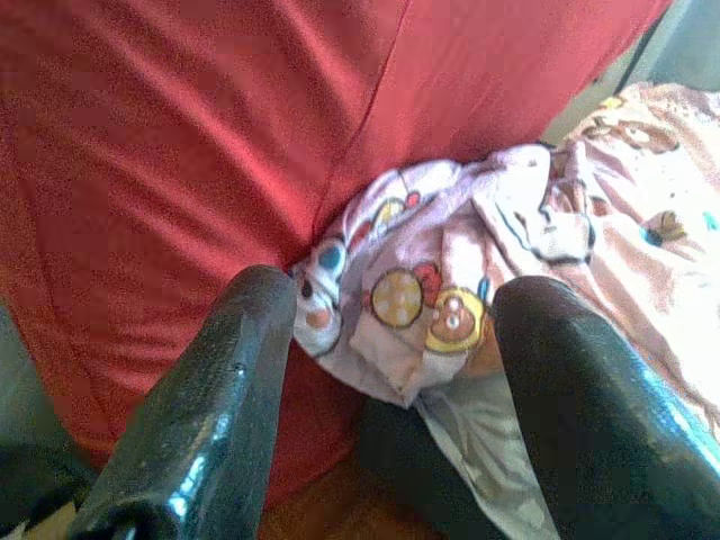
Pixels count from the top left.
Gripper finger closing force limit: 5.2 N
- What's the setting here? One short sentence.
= It's a close-up indoors, with printed cloth lying against a large fabric-covered object.
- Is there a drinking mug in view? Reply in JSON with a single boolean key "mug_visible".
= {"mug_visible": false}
- Is the red cushion @ x=169, y=146 further back in the scene than pixel x=581, y=284?
= no
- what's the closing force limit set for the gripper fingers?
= 5.2 N
- Tell me the distance from the viewpoint to pixel x=34, y=359. Report lengths in cm. No need to be exact. Digits only.
= 38
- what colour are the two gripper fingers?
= black
